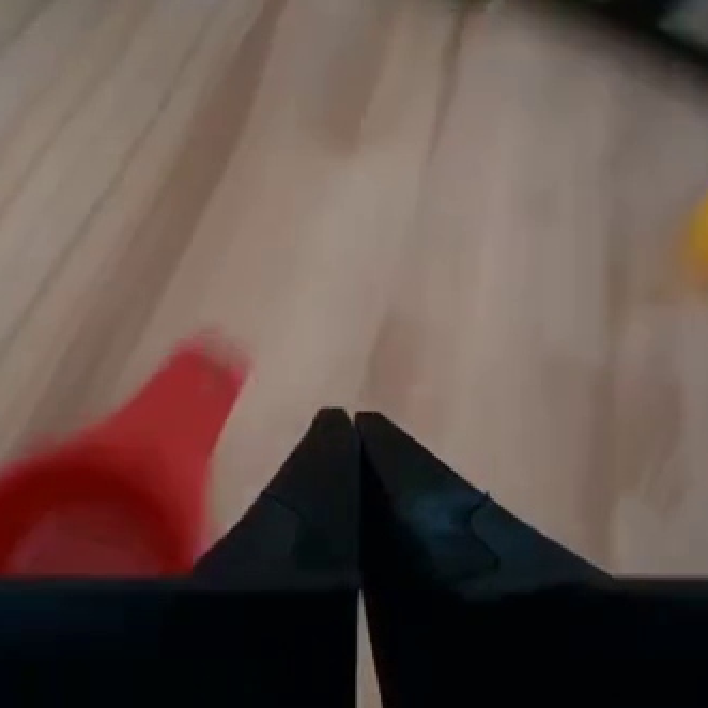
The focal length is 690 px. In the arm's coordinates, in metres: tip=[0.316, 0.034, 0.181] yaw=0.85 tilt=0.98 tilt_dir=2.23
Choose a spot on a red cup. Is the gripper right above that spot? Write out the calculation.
Red cup: at (88, 510)
Spot straight below the gripper: (191, 660)
Error right in the picture ≈ -0.046 m
Error up in the picture ≈ 0.040 m
Picture right, in the arm's axes = (cos(yaw), sin(yaw)) = (cos(0.85), sin(0.85)) = (0.660, 0.751)
Picture up, in the arm's axes = (-sin(yaw), cos(yaw)) = (-0.751, 0.660)
Move = error right × picture right + error up × picture up = -0.046 × (0.660, 0.751) + 0.040 × (-0.751, 0.660) = (-0.060, -0.008) m
New position = tip + move = (0.316, 0.034) + (-0.060, -0.008) = (0.256, 0.026) m
Distance to move = √((-0.060)² + (-0.008)²) = 0.061 m
Lined up (within 0.02 m)? 0.061 ≥ 0.02, so no
